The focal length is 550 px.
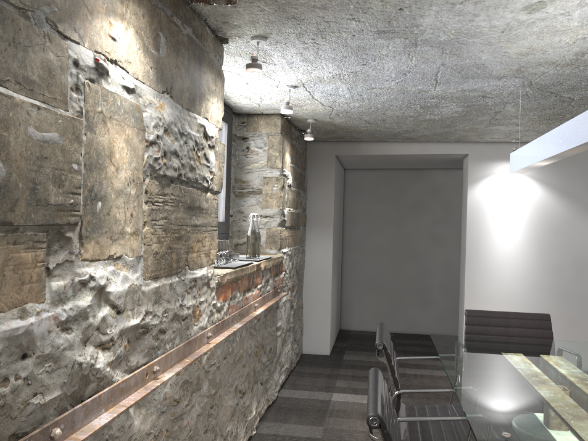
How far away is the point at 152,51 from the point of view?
1.79 metres

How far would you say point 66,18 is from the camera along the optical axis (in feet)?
4.30

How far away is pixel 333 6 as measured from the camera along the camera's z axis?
211 cm

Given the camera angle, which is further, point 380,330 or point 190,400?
point 380,330

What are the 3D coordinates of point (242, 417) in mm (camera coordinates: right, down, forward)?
(-292, 1109, 3078)

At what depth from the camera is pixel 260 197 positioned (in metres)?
4.22

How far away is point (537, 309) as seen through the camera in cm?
517

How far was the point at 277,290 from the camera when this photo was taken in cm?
393

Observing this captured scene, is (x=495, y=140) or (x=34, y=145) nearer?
(x=34, y=145)

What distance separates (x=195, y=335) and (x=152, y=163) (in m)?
0.80

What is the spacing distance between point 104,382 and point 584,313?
486cm

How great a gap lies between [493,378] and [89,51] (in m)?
1.88

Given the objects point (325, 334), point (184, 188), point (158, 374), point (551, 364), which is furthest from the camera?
point (325, 334)

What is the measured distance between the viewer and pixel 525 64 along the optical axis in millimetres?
2757

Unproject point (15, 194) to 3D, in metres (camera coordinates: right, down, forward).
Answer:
(-0.57, -0.05, 1.13)

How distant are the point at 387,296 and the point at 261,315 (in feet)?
11.6

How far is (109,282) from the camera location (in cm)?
154

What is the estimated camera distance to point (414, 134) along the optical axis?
4947mm

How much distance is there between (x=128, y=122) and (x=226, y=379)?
1587mm

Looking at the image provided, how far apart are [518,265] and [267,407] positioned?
2830 mm

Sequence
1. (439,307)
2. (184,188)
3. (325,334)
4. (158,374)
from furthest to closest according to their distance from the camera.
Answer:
(439,307) → (325,334) → (184,188) → (158,374)

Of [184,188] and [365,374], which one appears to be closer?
[184,188]

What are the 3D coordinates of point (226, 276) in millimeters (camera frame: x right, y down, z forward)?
(-325, 269, 2620)
